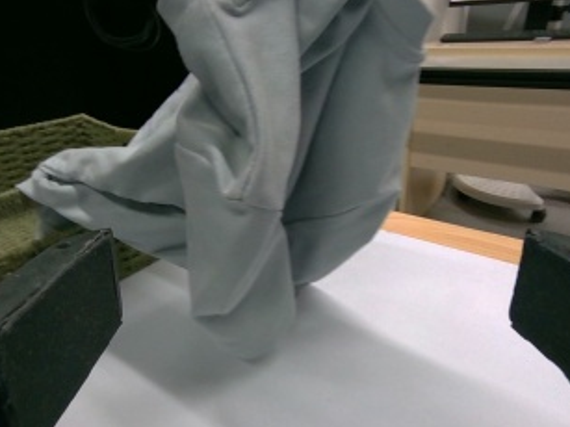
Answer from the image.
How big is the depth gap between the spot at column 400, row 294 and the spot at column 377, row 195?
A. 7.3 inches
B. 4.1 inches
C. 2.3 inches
B
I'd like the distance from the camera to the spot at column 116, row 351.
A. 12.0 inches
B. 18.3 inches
A
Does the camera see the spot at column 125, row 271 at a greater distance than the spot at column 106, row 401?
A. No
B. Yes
B
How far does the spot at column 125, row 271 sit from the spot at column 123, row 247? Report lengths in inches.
1.0 inches
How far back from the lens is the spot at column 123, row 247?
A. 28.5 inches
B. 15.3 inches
B
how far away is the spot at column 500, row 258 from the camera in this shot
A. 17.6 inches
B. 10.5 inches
A
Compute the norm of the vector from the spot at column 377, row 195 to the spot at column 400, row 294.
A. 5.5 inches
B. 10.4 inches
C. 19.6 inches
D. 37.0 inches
A
